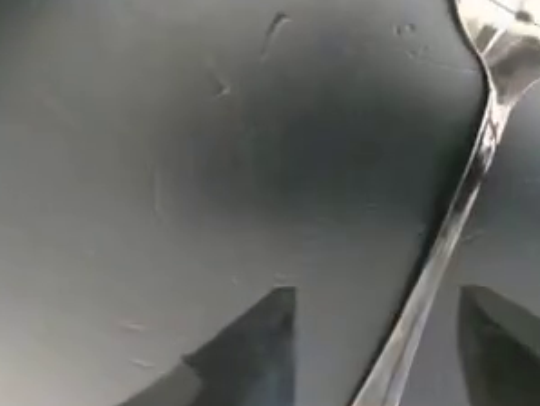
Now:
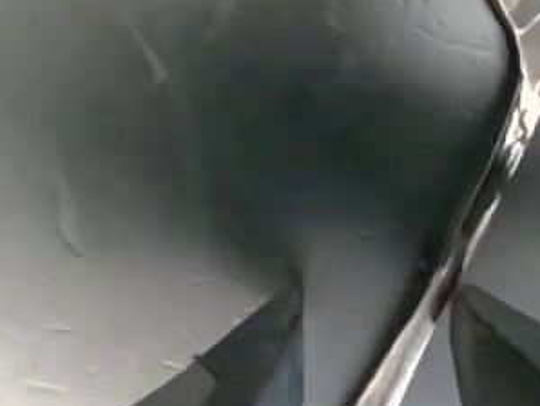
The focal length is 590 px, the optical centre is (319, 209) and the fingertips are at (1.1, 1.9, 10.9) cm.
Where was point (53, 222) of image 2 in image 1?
[149, 207]
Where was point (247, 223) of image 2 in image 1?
[287, 206]
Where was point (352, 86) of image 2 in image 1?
[363, 95]
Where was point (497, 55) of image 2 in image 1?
[470, 72]
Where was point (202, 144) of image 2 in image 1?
[254, 141]
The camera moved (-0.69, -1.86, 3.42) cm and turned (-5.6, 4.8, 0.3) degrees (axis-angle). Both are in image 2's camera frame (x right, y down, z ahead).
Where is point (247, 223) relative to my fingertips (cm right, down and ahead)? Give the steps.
Match in image 1: (287, 206)
Lens distortion: small
With the camera's turn undone = (287, 206) rotated by (5.6, -4.8, -0.3) degrees = (237, 148)
Disparity in y = 148 − 223 = -75 px
Pixels from centre = 148 − 209 = -61 px
Depth = (focal length × move down − pixels from centre × move ahead) ÷ disparity = (590 × (-1.86) − (-61) × 3.42) ÷ (-75) = (-1097.4 − (-208.62)) ÷ (-75) = -888.78 ÷ (-75) = 11.9 cm
Right of the camera = (x − centre x) × depth ÷ focal length = (247 − 319) × 11.9 ÷ 590 = -1.5 cm
Down from the camera = (y − centre y) × depth ÷ focal length = (223 − 209) × 11.9 ÷ 590 = 0.3 cm
From the fingertips = (right, down, depth) − fingertips = (-1.5, 0.3, 11.9) − (1.1, 1.9, 10.9) = (-2.6, -1.6, 1.0) cm
Between the fingers? maybe
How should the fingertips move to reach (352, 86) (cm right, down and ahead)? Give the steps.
Match in image 1: (363, 95)
Lens distortion: small
With the camera's turn undone = (363, 95) rotated by (5.6, -4.8, -0.3) degrees = (313, 34)
Disparity in y = 34 − 86 = -52 px
Pixels from centre = 34 − 209 = -175 px
Depth = (focal length × move down − pixels from centre × move ahead) ÷ disparity = (590 × (-1.86) − (-175) × 3.42) ÷ (-52) = (-1097.4 − (-598.5)) ÷ (-52) = -498.9 ÷ (-52) = 9.6 cm
Right of the camera = (x − centre x) × depth ÷ focal length = (352 − 319) × 9.6 ÷ 590 = 0.5 cm
Down from the camera = (y − centre y) × depth ÷ focal length = (86 − 209) × 9.6 ÷ 590 = -2.0 cm
From the fingertips = (right, down, depth) − fingertips = (0.5, -2.0, 9.6) − (1.1, 1.9, 10.9) = (-0.6, -3.9, -1.3) cm
Between the fingers? no
